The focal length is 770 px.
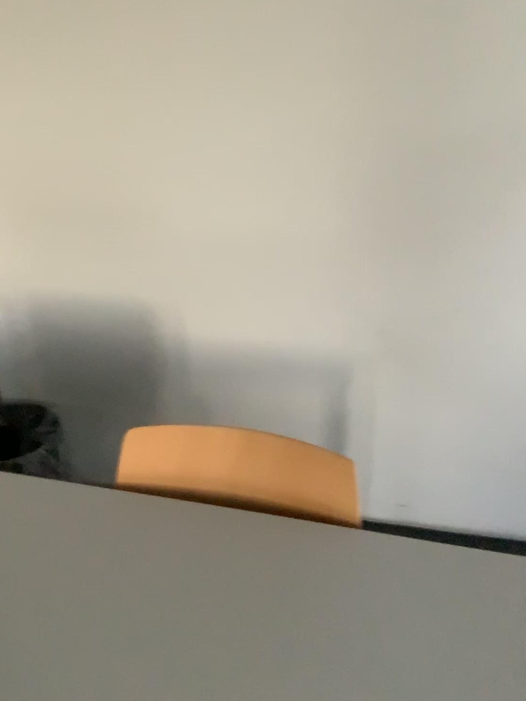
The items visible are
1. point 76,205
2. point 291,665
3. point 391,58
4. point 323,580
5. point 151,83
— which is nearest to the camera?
point 291,665

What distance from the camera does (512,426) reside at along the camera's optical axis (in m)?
2.04

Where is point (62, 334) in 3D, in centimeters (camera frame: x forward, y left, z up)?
(219, 58, 5)

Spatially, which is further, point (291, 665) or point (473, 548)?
point (473, 548)

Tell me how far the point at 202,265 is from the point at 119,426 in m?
0.60

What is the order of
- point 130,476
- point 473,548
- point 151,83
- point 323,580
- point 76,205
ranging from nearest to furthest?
point 323,580
point 473,548
point 130,476
point 151,83
point 76,205

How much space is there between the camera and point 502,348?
6.37ft

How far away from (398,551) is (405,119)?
1004mm

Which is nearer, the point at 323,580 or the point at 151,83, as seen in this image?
the point at 323,580

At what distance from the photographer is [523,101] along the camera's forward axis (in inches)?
65.0

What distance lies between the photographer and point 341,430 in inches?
84.4

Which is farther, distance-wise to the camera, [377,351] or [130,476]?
[377,351]

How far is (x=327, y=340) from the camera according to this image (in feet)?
6.65

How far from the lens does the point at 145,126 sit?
1840 millimetres

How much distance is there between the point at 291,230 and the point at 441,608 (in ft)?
3.54

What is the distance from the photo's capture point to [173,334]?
6.93 feet

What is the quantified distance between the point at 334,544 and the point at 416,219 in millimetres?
930

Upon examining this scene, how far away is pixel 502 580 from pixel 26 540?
0.70m

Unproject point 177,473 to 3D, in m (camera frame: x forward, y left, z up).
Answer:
(1.30, 0.15, -0.21)

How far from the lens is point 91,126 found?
1.87m

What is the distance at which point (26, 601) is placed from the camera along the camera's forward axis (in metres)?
1.06

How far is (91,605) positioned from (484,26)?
53.3 inches

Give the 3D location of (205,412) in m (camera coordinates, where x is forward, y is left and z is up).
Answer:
(2.22, 0.17, -0.18)
